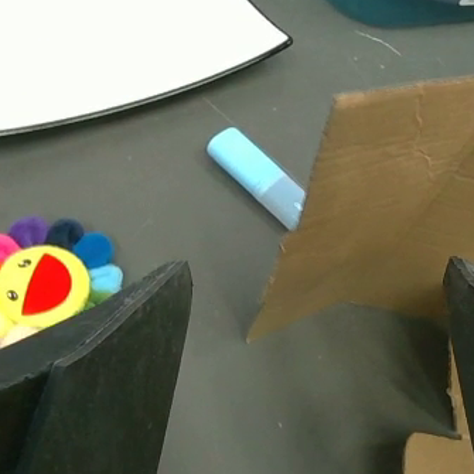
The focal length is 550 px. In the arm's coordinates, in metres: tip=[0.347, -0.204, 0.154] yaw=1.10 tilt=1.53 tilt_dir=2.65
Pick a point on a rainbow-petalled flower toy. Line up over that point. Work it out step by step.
Rainbow-petalled flower toy: pixel (36, 276)
Spot straight below the gripper: (248, 418)
Error right in the picture ≈ -0.103 m
Error up in the picture ≈ 0.048 m
Picture right, in the arm's axes = (cos(yaw), sin(yaw)) = (cos(1.10), sin(1.10)) = (0.454, 0.891)
Picture up, in the arm's axes = (-sin(yaw), cos(yaw)) = (-0.891, 0.454)
Move = error right × picture right + error up × picture up = -0.103 × (0.454, 0.891) + 0.048 × (-0.891, 0.454) = (-0.090, -0.070) m
Goal = tip + move = (0.347, -0.204) + (-0.090, -0.070) = (0.257, -0.274) m
Length of the move = √((-0.090)² + (-0.070)²) = 0.114 m
Lined up before the move (within 0.02 m)? 0.114 ≥ 0.02, so no
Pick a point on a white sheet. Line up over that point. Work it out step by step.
White sheet: pixel (36, 12)
Spot straight below the gripper: (248, 418)
Error right in the picture ≈ -0.154 m
Error up in the picture ≈ 0.225 m
Picture right, in the arm's axes = (cos(yaw), sin(yaw)) = (cos(1.10), sin(1.10)) = (0.454, 0.891)
Picture up, in the arm's axes = (-sin(yaw), cos(yaw)) = (-0.891, 0.454)
Move = error right × picture right + error up × picture up = -0.154 × (0.454, 0.891) + 0.225 × (-0.891, 0.454) = (-0.270, -0.035) m
Goal = tip + move = (0.347, -0.204) + (-0.270, -0.035) = (0.077, -0.239) m
Length of the move = √((-0.270)² + (-0.035)²) = 0.272 m
Lined up before the move (within 0.02 m)? 0.272 ≥ 0.02, so no
